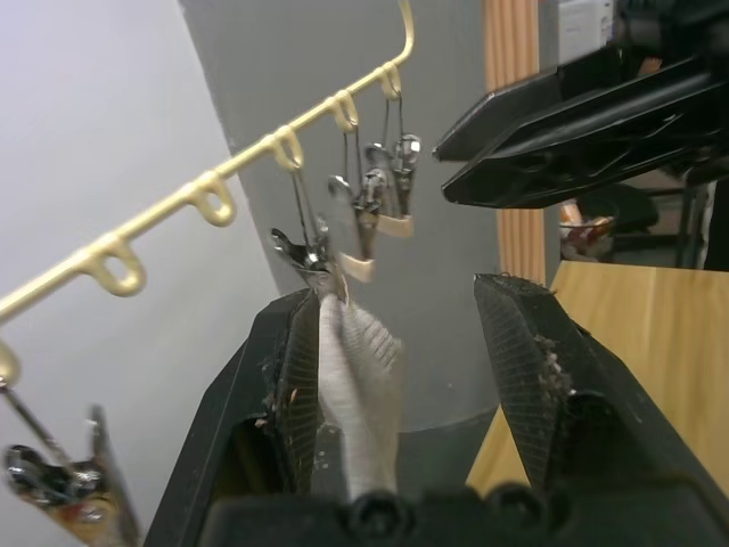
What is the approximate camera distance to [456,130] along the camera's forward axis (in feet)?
0.586

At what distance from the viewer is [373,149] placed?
19.9cm

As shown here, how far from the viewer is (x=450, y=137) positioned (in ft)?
0.588

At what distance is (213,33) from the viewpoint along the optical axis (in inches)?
31.87

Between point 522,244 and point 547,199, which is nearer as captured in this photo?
point 547,199

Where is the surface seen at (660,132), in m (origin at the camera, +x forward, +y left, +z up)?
(0.108, -0.071, 0.033)

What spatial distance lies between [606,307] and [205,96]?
0.804 metres

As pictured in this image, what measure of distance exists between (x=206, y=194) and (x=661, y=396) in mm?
352

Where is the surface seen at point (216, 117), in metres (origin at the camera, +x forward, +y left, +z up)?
(0.907, 0.306, 0.307)

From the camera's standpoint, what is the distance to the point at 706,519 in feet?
0.157

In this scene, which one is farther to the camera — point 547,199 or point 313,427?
point 547,199

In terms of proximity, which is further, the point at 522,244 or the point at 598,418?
the point at 522,244

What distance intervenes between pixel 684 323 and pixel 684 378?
2.95 inches

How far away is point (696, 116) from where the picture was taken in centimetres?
10.5

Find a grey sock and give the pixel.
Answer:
(358,399)

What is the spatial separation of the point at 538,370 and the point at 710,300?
0.452 metres

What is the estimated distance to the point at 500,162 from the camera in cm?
12.1

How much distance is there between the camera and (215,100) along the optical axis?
885mm
